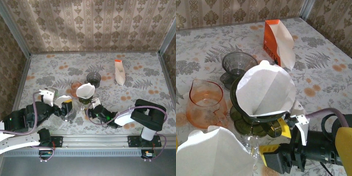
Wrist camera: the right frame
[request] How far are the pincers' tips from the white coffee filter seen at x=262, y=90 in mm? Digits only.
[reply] 208
